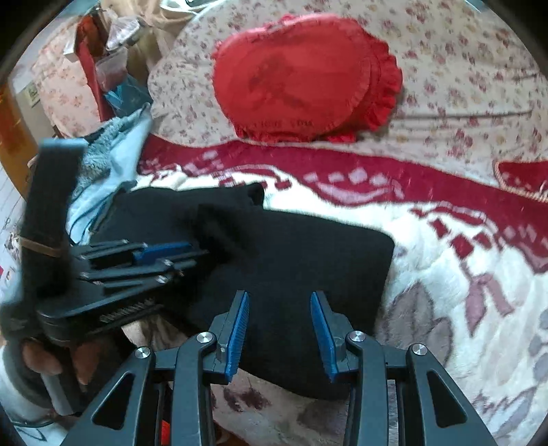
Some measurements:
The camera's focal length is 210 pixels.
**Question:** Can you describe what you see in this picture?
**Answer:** A dark piece of fabric lies on a floral-patterned couch with a round red cushion behind it, while black gripper parts with blue tips reach in from the front.

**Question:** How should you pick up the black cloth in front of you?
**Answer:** Pinch a fold of the fabric gently and lift it slowly so it doesn't snag or slip.

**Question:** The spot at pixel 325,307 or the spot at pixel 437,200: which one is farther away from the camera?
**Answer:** spot at pixel 437,200

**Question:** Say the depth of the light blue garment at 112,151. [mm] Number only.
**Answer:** 429

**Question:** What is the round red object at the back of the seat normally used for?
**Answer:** It is a cushion, used for comfort or support when sitting and for decoration.

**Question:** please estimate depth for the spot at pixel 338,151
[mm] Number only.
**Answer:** 291

